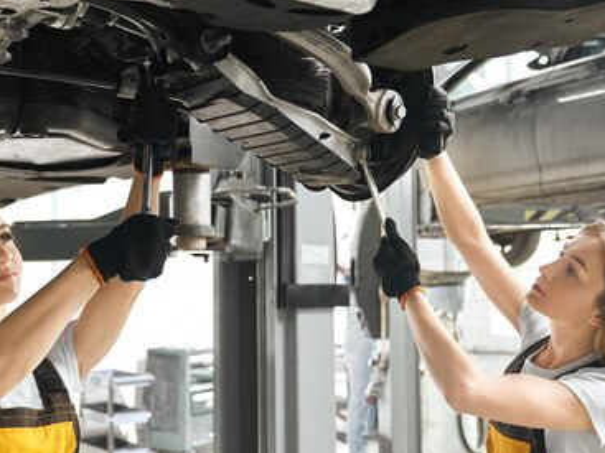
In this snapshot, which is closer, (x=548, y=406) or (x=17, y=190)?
(x=548, y=406)

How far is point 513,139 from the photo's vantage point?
397cm

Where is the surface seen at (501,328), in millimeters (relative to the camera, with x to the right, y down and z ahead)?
(1745, 895, 7096)

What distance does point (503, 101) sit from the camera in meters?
4.02

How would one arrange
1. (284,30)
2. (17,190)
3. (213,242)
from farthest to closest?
(17,190)
(213,242)
(284,30)

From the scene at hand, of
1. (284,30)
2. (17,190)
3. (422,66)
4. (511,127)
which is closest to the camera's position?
(284,30)

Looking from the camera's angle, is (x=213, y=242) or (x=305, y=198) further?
(x=305, y=198)

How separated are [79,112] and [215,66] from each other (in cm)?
67

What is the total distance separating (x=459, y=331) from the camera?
212 inches

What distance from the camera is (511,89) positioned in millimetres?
4017

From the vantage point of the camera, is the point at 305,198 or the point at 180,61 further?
the point at 305,198

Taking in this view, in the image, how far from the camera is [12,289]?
146 cm

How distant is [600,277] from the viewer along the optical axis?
5.11 ft

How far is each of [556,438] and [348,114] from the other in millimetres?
734

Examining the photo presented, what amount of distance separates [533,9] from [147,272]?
27.8 inches

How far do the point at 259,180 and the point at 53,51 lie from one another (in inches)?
51.4

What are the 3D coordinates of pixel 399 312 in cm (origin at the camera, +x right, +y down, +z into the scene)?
(43, 38, 356)

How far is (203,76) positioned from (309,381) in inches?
72.1

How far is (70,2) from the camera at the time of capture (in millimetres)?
956

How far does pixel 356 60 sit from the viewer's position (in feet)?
4.29

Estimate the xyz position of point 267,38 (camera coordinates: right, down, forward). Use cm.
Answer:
(-6, -33, 139)

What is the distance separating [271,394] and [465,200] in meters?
1.34

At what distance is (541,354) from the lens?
1.71 meters
